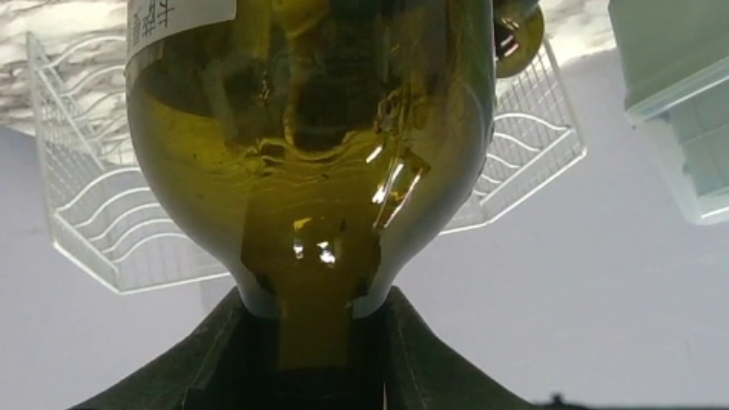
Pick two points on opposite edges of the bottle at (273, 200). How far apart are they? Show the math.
Real size: about 5.7 cm
Opposite edges: (160, 200), (464, 200)
Size in the image = 464 - 160 = 304 px
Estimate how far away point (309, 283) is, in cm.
10.5
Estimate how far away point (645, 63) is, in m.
0.483
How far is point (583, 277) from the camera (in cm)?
63.9
